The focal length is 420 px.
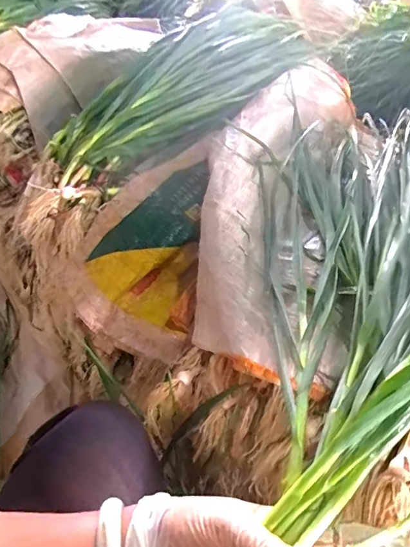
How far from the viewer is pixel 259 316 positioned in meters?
0.469

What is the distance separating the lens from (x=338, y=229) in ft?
1.632

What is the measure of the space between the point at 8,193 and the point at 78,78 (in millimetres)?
302

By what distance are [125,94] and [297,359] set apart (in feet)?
1.798

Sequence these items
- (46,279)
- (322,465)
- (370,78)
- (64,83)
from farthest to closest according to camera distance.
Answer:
(370,78), (64,83), (46,279), (322,465)

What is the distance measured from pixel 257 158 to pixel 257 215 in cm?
10.7

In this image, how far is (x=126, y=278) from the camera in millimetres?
577

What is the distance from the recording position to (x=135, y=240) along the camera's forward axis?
59.4 centimetres

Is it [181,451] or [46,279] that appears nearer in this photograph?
[181,451]

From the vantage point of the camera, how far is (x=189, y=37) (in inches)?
30.90

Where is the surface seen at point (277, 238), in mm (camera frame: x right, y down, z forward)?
(94, -45, 545)

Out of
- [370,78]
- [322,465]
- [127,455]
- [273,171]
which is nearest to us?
[322,465]

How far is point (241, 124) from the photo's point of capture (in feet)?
2.115

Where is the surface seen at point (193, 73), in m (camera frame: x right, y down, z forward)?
(-0.020, -0.345, 0.730)

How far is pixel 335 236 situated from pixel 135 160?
35.2 cm

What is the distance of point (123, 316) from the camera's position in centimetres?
58.4

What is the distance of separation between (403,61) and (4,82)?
935 mm

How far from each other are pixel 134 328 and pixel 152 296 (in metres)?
0.056

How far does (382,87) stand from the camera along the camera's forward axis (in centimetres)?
103.4

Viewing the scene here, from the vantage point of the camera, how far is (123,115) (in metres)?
0.689

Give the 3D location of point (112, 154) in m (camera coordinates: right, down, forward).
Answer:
(-0.147, -0.190, 0.672)

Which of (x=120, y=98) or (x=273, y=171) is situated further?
(x=120, y=98)

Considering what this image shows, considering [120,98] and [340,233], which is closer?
[340,233]
